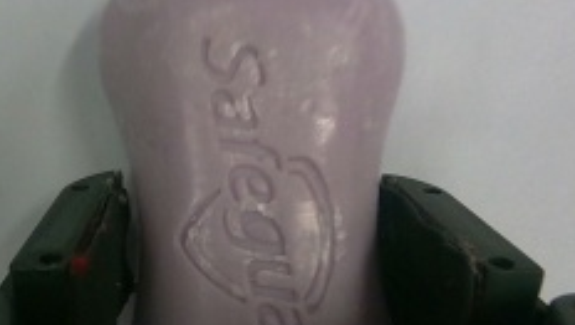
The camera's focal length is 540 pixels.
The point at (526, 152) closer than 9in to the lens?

yes

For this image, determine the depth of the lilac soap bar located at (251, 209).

3.0in or so.

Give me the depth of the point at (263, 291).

Close to 3.0in.

